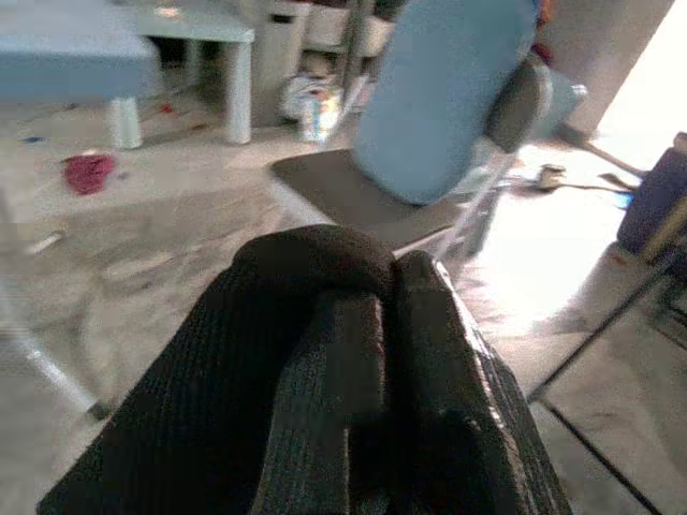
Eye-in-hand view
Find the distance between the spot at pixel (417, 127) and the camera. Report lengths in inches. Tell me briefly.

Roughly 35 inches.

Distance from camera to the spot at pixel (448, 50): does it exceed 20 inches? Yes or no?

Yes

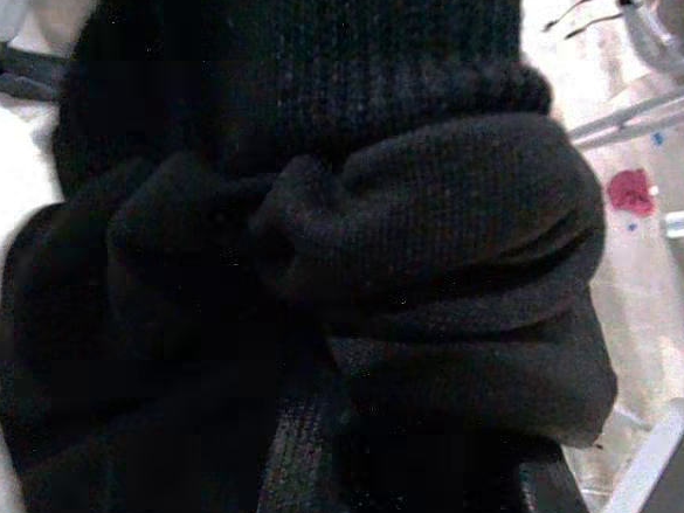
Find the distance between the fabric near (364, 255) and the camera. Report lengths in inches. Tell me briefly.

Roughly 2 inches.

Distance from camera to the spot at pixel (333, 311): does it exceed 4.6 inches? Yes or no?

No

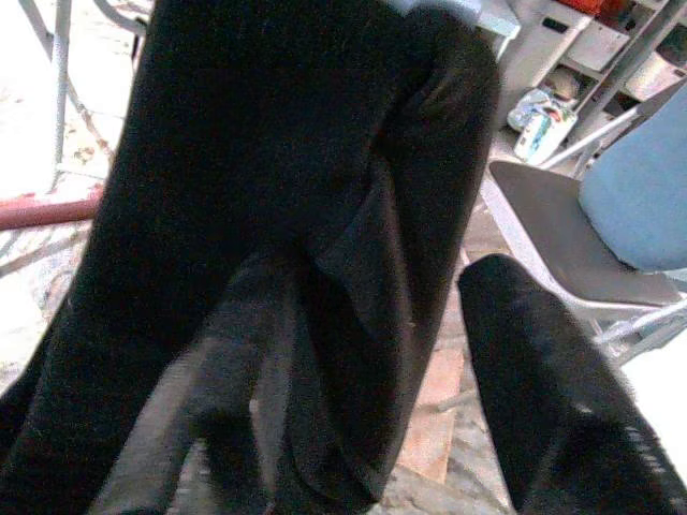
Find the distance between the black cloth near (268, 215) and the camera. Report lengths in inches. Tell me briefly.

Roughly 4 inches.

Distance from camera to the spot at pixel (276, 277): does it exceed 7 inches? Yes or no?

No

